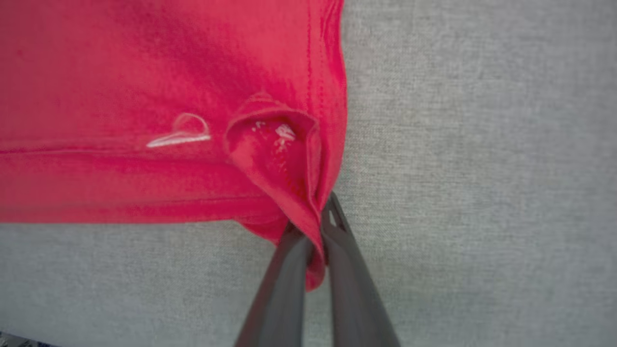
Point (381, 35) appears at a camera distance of 0.103 m.
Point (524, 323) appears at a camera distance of 0.113 m.
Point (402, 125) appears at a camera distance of 0.105 m.
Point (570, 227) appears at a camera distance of 0.106 m.
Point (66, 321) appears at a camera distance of 0.134 m.
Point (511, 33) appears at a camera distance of 0.100 m.
